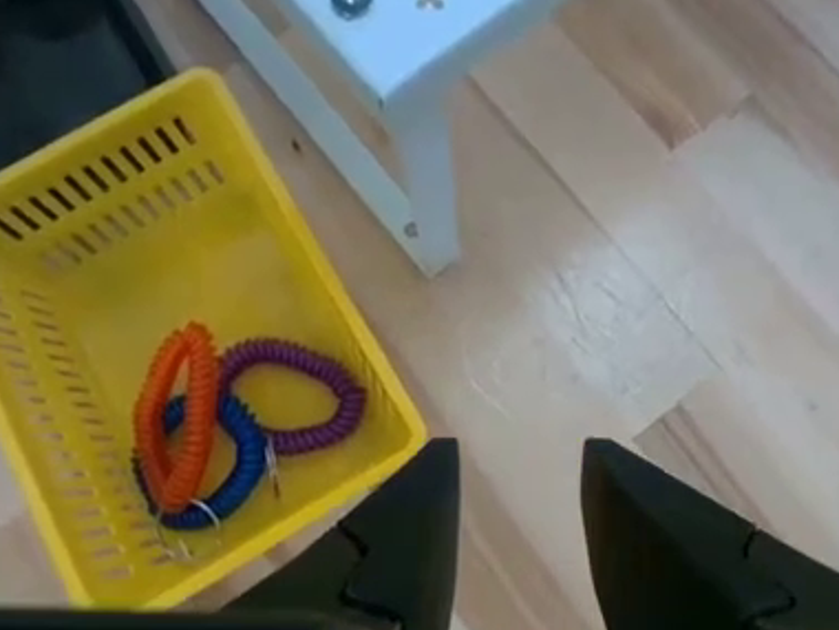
Input: Which is nearer to bumping into the top border of the picture: the orange coil @ (171, 471) or the purple coil @ (255, 352)?
Output: the purple coil
Input: If this photo were printed on thin paper, held up to a light and viewed from the back, on which side would the purple coil @ (255, 352) be: right or left?
Output: right
Input: Which direction, right or left, would you tug the purple coil @ (255, 352) to get it farther from the middle of the image?
Output: left
